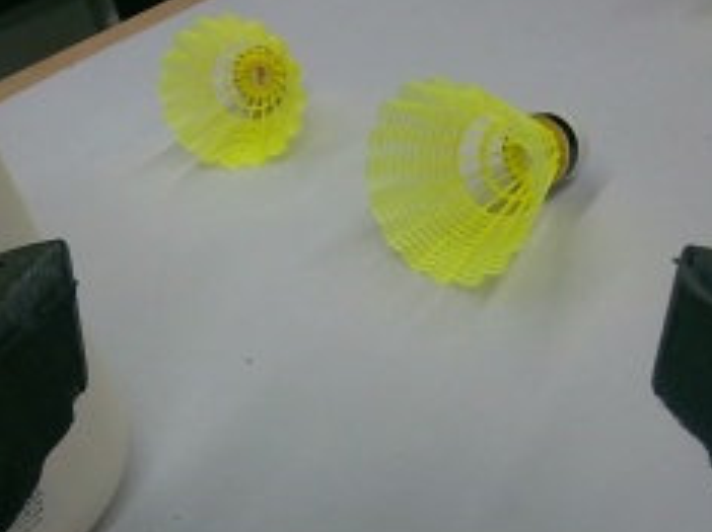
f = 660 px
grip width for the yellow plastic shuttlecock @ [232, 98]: 63 millimeters
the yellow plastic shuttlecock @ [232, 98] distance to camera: 301 millimeters
